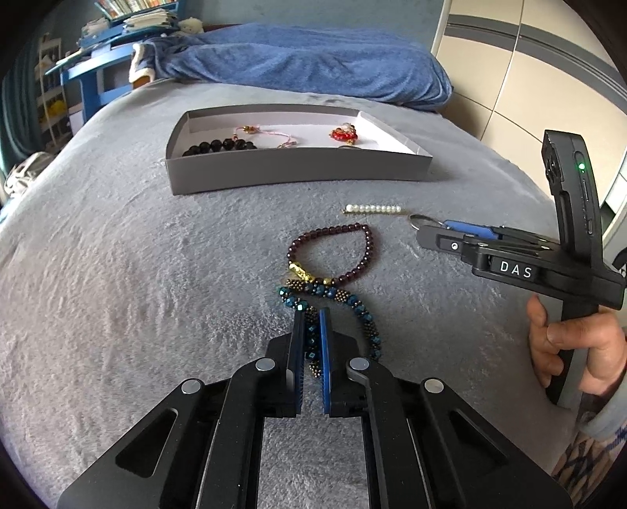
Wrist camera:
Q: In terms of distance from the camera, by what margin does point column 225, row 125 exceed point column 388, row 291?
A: Around 15.5cm
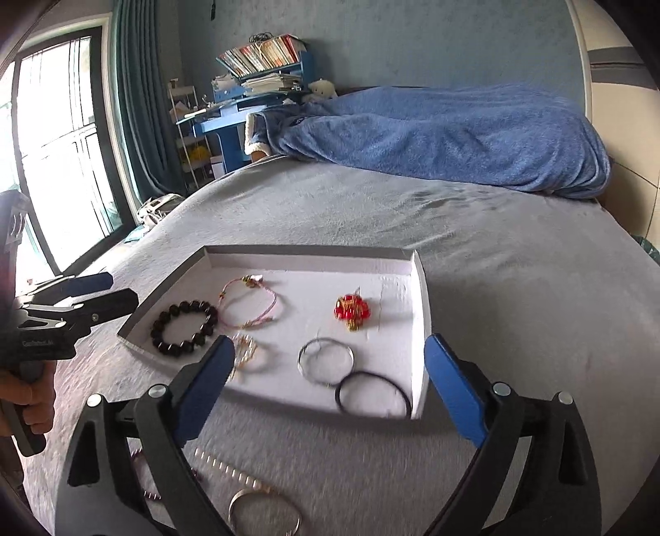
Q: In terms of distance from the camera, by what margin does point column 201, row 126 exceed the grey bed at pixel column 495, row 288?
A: Around 109.4cm
